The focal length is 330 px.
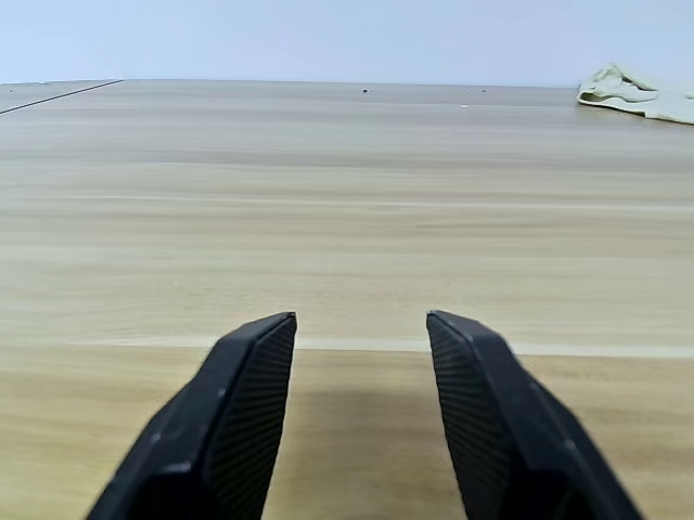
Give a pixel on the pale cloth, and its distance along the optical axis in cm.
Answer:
[640,91], 49.2 cm

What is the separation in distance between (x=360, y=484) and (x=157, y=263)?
0.158 m

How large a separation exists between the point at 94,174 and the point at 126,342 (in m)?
0.205

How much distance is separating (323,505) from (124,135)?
1.329 feet

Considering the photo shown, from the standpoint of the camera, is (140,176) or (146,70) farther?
(146,70)

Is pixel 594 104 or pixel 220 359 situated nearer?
pixel 220 359

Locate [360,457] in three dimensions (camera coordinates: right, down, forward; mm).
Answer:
(2, 50, 93)

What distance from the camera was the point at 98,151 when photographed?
0.310 m

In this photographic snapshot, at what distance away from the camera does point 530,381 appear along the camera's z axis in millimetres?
62

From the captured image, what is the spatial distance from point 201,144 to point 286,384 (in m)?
0.318

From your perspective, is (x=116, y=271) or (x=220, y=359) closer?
(x=220, y=359)

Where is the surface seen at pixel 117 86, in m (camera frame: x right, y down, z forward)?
(-0.381, -0.319, 0.531)

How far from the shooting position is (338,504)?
0.281 ft

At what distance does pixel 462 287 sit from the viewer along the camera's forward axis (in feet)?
0.555

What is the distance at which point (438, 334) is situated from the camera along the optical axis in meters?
0.085

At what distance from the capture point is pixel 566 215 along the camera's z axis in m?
0.228

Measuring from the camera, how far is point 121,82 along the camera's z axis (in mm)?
552

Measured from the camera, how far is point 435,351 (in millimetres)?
85
